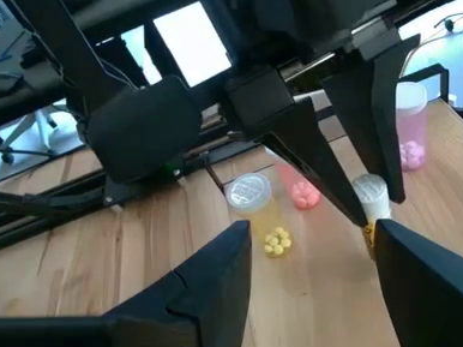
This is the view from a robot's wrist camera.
**Question:** how much distance between gripper fingers and the small white-capped bottle at (372, 197)
**Answer:** roughly 8.8 cm

